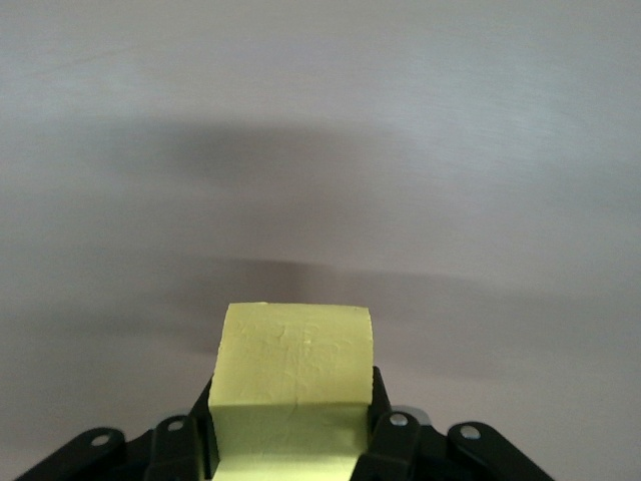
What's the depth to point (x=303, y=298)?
Estimated at 26.1 centimeters.
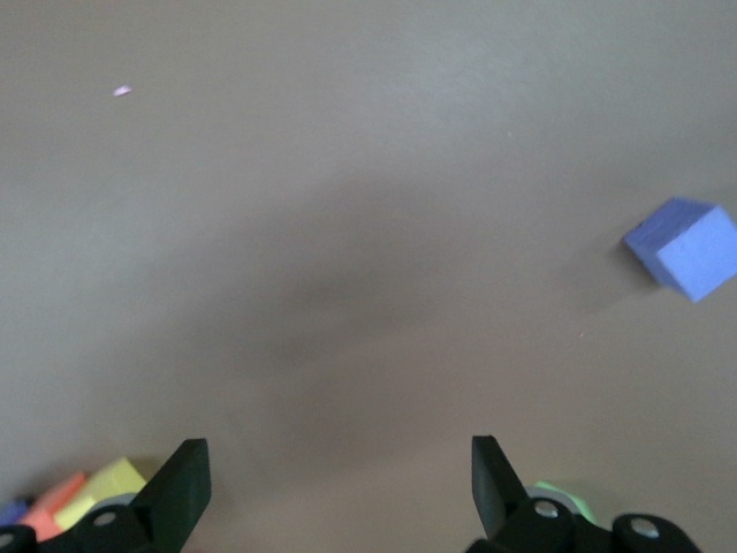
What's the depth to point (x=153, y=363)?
Estimated at 49.5 centimeters.
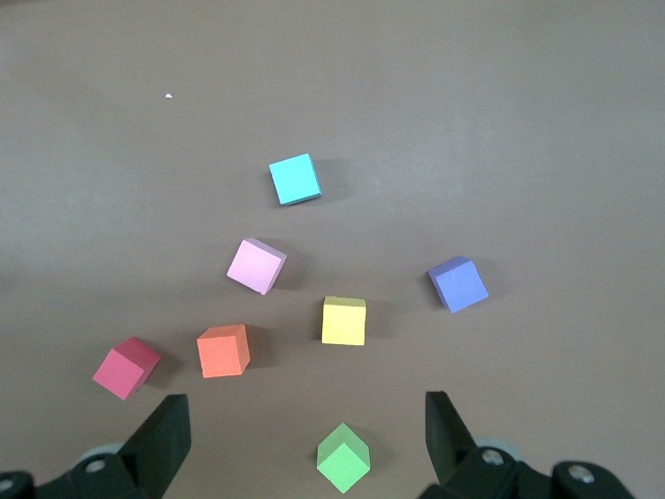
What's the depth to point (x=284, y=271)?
Estimated at 64.5 centimeters.
